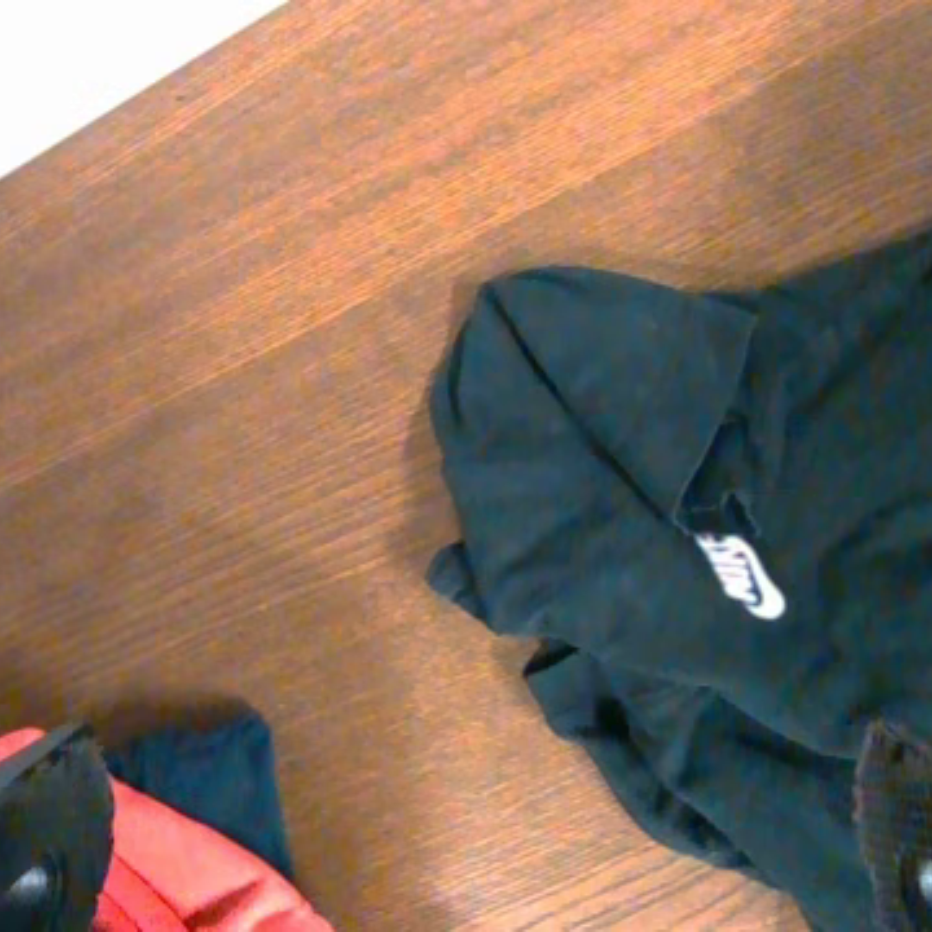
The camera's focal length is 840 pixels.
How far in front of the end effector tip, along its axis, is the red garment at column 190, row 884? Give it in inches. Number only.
4.9
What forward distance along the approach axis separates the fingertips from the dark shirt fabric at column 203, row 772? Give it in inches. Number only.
6.3
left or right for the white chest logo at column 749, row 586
right
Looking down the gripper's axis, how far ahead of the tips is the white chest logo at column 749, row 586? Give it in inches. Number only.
7.3
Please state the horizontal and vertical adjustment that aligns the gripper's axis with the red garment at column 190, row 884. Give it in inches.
left by 4.0, down by 7.2
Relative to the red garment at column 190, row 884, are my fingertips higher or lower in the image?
higher
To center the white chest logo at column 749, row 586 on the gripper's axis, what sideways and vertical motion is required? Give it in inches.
right by 3.7, down by 4.0
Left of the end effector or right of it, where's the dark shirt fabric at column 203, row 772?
left
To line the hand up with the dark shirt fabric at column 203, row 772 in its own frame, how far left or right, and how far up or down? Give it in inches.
left by 4.2, down by 6.6
